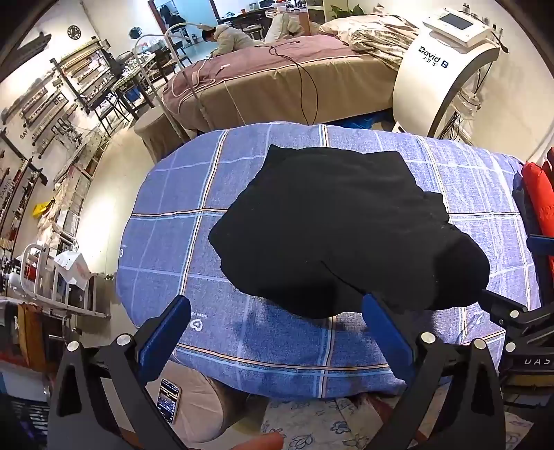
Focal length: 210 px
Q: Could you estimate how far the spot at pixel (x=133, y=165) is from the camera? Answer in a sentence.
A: From the lens, the spot at pixel (x=133, y=165) is about 72.4 inches away.
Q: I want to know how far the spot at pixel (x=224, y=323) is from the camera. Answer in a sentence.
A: Looking through the camera, the spot at pixel (x=224, y=323) is about 15.1 inches away.
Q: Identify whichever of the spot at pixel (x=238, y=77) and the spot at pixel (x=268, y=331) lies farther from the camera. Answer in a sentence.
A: Out of the spot at pixel (x=238, y=77) and the spot at pixel (x=268, y=331), the one further from the camera is the spot at pixel (x=238, y=77).
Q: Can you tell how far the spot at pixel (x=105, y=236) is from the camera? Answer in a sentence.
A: The depth of the spot at pixel (x=105, y=236) is 58.1 inches.
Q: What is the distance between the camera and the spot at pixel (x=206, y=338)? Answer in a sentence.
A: The distance between the lens and the spot at pixel (x=206, y=338) is 14.7 inches.
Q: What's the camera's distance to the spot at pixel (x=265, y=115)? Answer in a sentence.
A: The distance from the camera to the spot at pixel (x=265, y=115) is 42.7 inches.
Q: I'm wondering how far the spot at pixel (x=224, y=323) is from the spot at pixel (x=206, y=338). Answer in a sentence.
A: A straight line from the spot at pixel (x=206, y=338) to the spot at pixel (x=224, y=323) would be 2.1 inches long.
